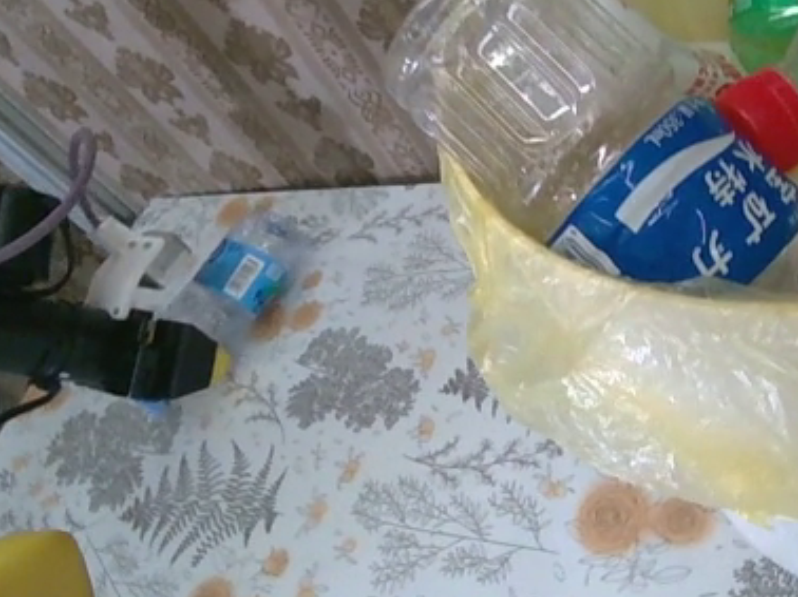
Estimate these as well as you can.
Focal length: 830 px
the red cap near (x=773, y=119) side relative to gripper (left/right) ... right
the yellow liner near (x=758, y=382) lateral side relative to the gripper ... right
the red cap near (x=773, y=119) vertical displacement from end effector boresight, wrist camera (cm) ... up by 0.6
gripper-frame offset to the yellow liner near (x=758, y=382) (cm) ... right by 6.0 / down by 3.3 / forward by 8.6
